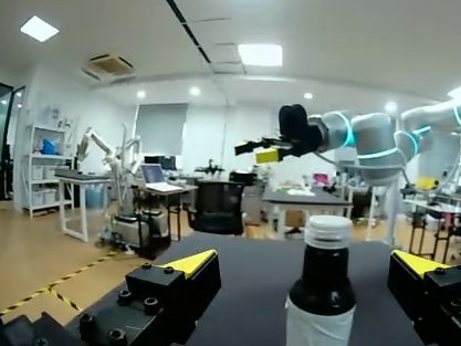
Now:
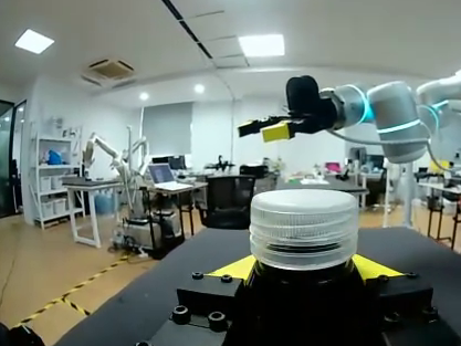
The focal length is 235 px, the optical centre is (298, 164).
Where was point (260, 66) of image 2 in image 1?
[256, 75]
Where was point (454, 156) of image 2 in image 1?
[442, 174]
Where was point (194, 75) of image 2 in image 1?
[191, 78]
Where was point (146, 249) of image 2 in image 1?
[133, 246]
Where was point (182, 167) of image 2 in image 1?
[173, 168]
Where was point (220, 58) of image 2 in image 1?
[218, 63]
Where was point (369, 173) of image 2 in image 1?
[356, 186]
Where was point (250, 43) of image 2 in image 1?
[249, 52]
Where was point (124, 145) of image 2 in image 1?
[118, 142]
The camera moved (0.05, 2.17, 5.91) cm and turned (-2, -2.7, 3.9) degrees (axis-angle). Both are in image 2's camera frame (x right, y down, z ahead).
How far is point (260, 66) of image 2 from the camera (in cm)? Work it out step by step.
In image 1: (256, 75)
Lens distortion: too large to triangulate
Estimated depth ~ 272.7 cm
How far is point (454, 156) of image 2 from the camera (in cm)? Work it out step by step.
In image 1: (442, 174)
Lens distortion: too large to triangulate
Estimated depth ~ 385.0 cm
